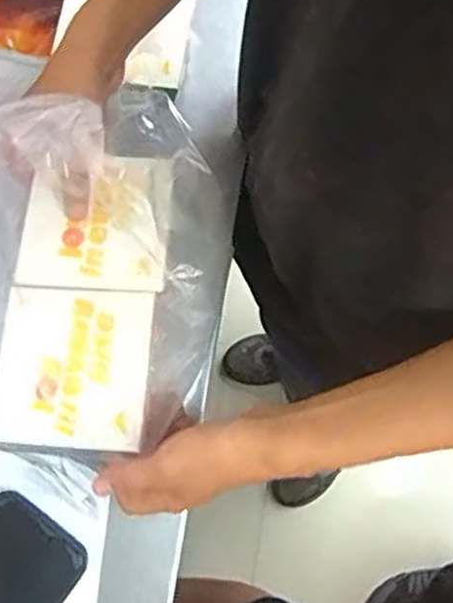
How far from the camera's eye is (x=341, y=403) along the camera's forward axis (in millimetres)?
389

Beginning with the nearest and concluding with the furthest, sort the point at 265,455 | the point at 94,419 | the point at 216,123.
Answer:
1. the point at 265,455
2. the point at 94,419
3. the point at 216,123

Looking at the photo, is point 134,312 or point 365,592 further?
point 365,592

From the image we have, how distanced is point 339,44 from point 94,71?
0.580 feet

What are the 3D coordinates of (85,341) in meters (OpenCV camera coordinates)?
(-0.099, 0.027, 0.463)

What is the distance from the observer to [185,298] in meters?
0.52

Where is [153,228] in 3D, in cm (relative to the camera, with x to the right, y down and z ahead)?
(-5.3, -5.4, 48.1)

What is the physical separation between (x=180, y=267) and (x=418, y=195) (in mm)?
245

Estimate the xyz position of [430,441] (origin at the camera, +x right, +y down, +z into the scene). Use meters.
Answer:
(0.111, 0.075, 0.374)

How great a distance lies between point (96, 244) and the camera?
1.567ft

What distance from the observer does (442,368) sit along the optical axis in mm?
374

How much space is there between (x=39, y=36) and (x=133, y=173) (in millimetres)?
195

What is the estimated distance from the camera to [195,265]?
0.52m

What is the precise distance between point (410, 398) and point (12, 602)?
293 mm

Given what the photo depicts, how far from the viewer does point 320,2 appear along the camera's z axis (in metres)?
0.30

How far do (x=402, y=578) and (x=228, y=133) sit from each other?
981 millimetres

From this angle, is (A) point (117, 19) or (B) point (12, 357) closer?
(A) point (117, 19)

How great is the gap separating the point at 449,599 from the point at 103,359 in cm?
92.2

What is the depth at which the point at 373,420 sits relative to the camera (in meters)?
0.38

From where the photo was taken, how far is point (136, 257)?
0.47 meters

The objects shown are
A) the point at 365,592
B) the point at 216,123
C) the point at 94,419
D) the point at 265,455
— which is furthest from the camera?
the point at 365,592

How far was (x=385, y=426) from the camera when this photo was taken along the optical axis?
0.38m

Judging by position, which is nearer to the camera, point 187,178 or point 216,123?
point 187,178
